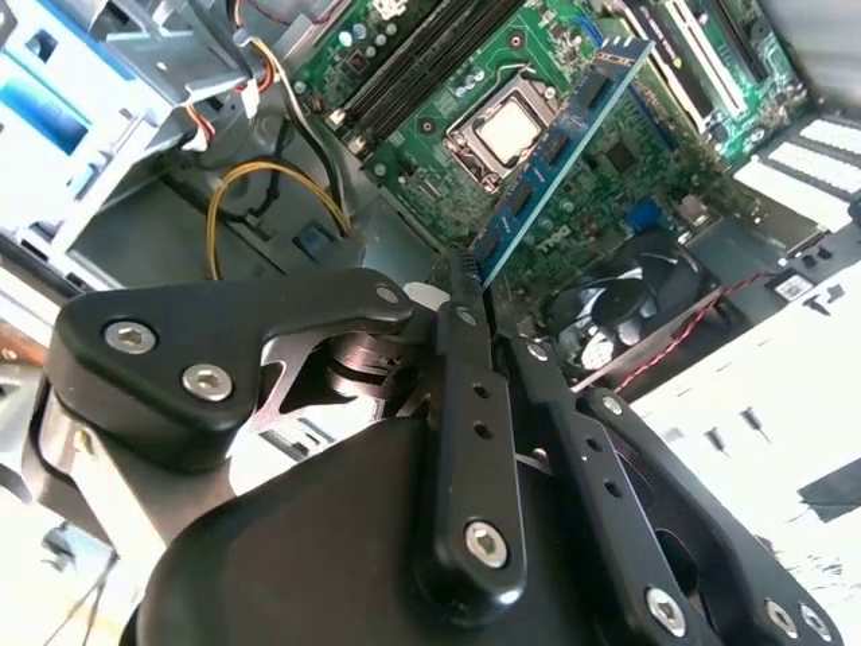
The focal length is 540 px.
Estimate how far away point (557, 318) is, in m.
0.346
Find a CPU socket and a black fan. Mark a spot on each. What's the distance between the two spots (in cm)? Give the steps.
CPU socket: at (498, 133), depth ≈ 34.9 cm
Black fan: at (638, 290), depth ≈ 30.0 cm
Offset in the image plane ≈ 12.7 cm
Depth offset = 34.9 - 30.0 = 4.9 cm
Total distance = √(offset in the image plane² + depth offset²) = √(12.7² + 4.9²) = 13.6 cm
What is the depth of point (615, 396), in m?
0.127
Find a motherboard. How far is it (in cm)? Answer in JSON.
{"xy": [440, 93], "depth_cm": 34.1}
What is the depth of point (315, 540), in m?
0.065
